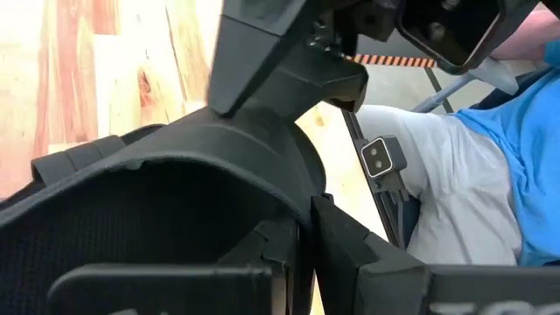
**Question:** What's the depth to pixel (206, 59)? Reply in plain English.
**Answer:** It's about 40 cm away.

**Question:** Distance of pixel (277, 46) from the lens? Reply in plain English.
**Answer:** Roughly 9 cm from the viewpoint.

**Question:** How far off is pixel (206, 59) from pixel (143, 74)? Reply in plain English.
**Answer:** Close to 9 cm.

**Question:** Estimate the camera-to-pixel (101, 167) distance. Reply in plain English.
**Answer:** Its depth is about 8 cm.

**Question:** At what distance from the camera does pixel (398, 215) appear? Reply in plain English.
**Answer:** It's 38 cm away.

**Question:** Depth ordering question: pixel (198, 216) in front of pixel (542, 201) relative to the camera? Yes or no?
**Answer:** Yes

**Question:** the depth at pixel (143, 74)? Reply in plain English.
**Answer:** I'd say 36 cm.

